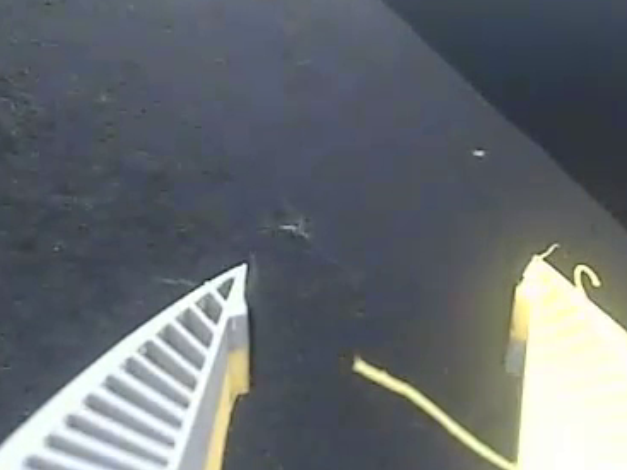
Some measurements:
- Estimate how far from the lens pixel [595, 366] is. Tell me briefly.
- I'd say 0.106 m.
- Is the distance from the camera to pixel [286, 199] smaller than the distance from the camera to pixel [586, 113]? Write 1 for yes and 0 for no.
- 1
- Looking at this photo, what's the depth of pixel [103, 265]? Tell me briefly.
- Maybe 0.261 m.
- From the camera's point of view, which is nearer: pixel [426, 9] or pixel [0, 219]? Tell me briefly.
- Pixel [0, 219].
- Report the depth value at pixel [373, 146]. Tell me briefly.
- 0.376 m.
